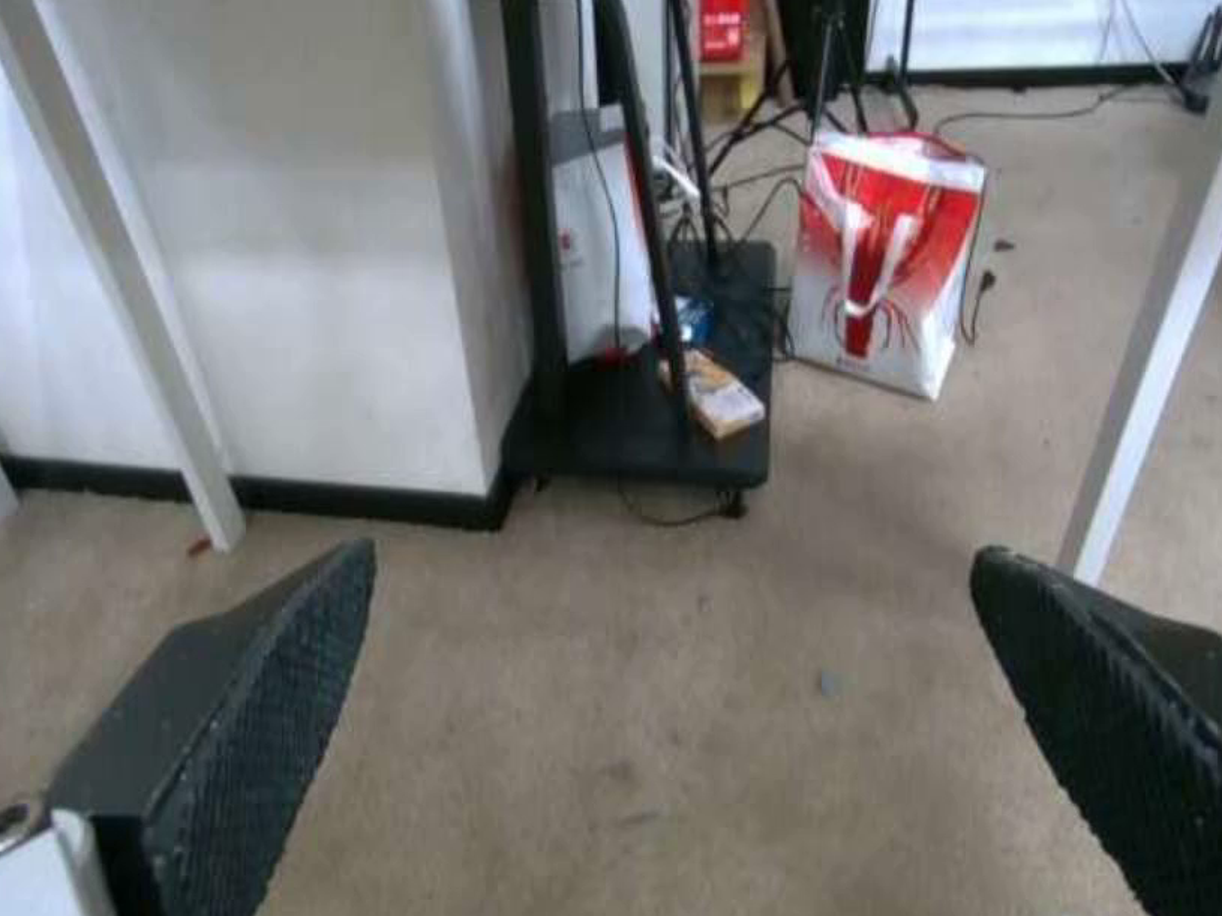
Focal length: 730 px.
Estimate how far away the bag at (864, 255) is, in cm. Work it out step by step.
Actual size ≈ 27.3 cm
Edges: (798, 243), (964, 273)
Size in pixels = √((964 - 798)² + (273 - 243)²) = 169 px
Depth = focal length · actual size / size in pixels = 730 · 27.3 / 169 = 117.9 cm
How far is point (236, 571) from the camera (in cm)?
109.9
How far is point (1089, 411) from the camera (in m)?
1.226
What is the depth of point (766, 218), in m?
1.789
